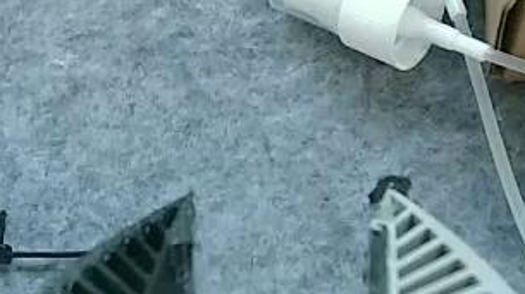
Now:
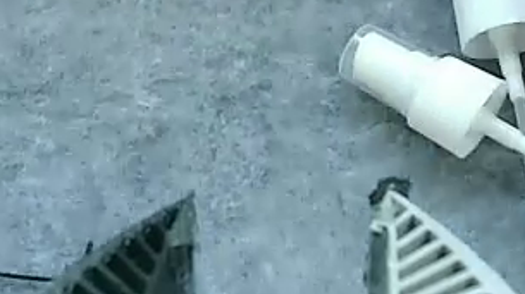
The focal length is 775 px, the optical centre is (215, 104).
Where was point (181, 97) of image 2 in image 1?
[97, 51]
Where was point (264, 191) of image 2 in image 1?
[186, 144]
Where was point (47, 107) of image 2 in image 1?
out of view
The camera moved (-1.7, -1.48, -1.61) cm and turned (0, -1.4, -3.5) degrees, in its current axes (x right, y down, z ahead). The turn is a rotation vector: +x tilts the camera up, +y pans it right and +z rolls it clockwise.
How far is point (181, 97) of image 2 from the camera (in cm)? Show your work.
Match in image 1: (97, 51)
Lens distortion: small
Without the rotation = (97, 51) rotated by (0, 1.4, 3.5) degrees = (120, 45)
Disparity in x = 120 − 181 = -61 px
Pixels from centre = 120 − 215 = -95 px
Depth = (focal length × move right − pixels from centre × move ahead) ÷ disparity = (775 × (-1.7) − (-95) × (-1.61)) ÷ (-61) = (-1317.5 − 152.95) ÷ (-61) = -1470.45 ÷ (-61) = 24.1 cm
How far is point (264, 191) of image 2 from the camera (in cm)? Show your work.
Match in image 1: (186, 144)
Lens distortion: small
Without the rotation = (186, 144) rotated by (0, 1.4, 3.5) degrees = (203, 143)
Disparity in x = 203 − 264 = -61 px
Pixels from centre = 203 − 215 = -12 px
Depth = (focal length × move right − pixels from centre × move ahead) ÷ disparity = (775 × (-1.7) − (-12) × (-1.61)) ÷ (-61) = (-1317.5 − 19.32) ÷ (-61) = -1336.82 ÷ (-61) = 21.9 cm
